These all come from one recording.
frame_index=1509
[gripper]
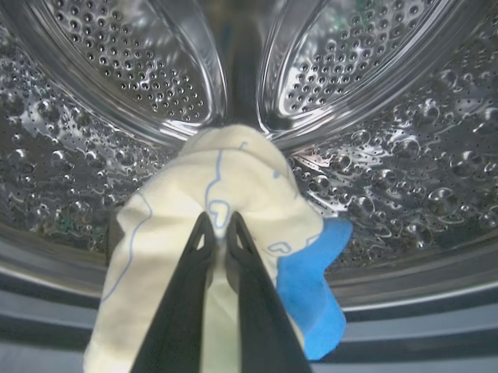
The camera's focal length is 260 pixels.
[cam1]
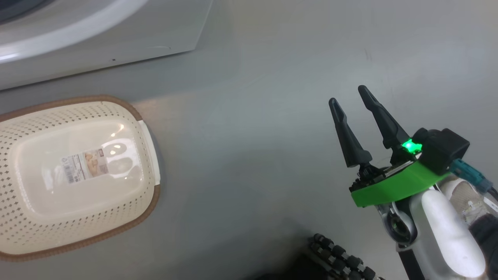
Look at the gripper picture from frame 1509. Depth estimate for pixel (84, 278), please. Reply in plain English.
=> Looking through the camera, pixel (84, 278) is about 16.1 cm away.
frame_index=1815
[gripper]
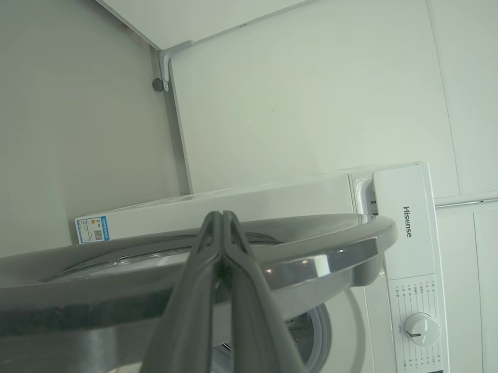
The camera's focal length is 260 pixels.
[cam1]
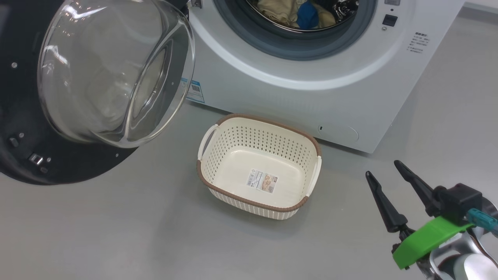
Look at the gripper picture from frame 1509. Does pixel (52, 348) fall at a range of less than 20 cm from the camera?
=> yes
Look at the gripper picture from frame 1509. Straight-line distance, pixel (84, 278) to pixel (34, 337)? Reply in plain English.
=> Going straight from pixel (84, 278) to pixel (34, 337) covers 4.3 cm.
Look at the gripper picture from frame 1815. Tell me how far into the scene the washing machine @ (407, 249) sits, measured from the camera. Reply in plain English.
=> In camera coordinates, the washing machine @ (407, 249) has a depth of 47.8 cm.
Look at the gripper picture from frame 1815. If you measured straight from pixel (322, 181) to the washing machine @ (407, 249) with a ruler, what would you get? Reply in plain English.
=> Measured in 3D, the distance from pixel (322, 181) to the washing machine @ (407, 249) is 18.9 cm.
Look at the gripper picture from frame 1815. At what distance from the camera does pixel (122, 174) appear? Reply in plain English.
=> Pixel (122, 174) sits 90.8 cm from the camera.
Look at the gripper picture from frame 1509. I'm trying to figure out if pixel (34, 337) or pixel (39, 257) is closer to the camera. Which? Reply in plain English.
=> Of pixel (34, 337) and pixel (39, 257), the shallower in depth is pixel (34, 337).
